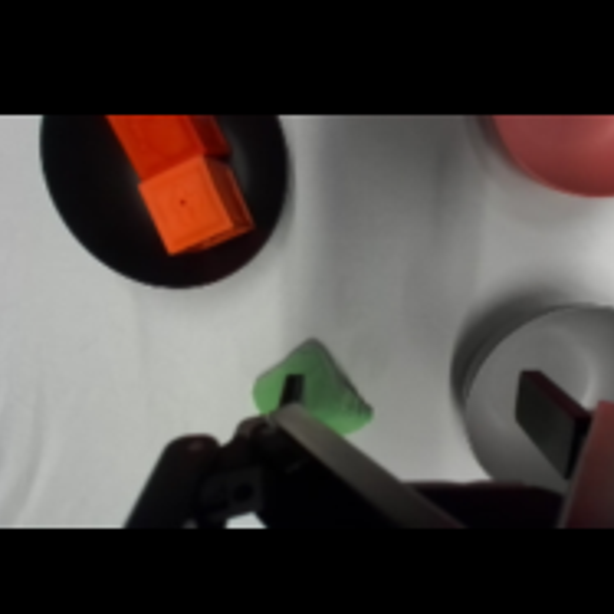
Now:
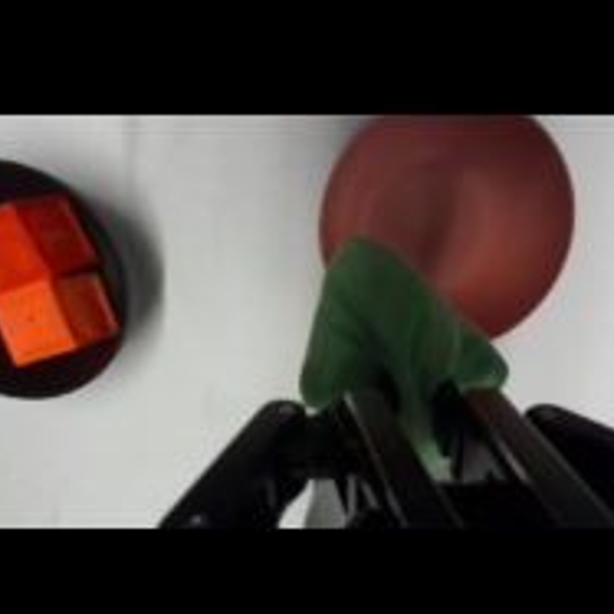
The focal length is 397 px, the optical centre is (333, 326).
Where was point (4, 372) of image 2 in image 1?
[152, 268]
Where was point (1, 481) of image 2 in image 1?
[130, 405]
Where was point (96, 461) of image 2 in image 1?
[226, 375]
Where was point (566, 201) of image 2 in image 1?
out of view
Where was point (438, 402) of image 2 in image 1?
on the gripper
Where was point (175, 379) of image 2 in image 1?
[306, 279]
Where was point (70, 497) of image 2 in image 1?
[200, 417]
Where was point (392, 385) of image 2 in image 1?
out of view
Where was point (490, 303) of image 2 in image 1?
out of view
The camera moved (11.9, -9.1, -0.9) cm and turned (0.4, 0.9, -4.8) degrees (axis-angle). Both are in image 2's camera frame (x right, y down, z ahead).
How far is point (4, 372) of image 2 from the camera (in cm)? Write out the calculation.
Same point in image 1: (152, 268)
Lens distortion: small
Without the rotation = (152, 268) rotated by (-0.4, -0.9, 4.8) degrees = (150, 255)
Disparity in x = 150 - 4 = 146 px
Pixels from centre = 150 - 333 = -183 px
Depth = (focal length * move right - pixels from centre * move ahead) / disparity = (397 * 11.9 - (-183) * (-0.9)) / 146 = (4724.3 - 164.7) / 146 = 4559.6 / 146 = 31.2 cm
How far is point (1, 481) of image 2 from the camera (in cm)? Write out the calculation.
Same point in image 1: (130, 405)
Lens distortion: small
Without the rotation = (130, 405) rotated by (-0.4, -0.9, 4.8) degrees = (116, 391)
Disparity in x = 116 - 1 = 115 px
Pixels from centre = 116 - 333 = -217 px
Depth = (focal length * move right - pixels from centre * move ahead) / disparity = (397 * 11.9 - (-217) * (-0.9)) / 115 = (4724.3 - 195.3) / 115 = 4529 / 115 = 39.4 cm
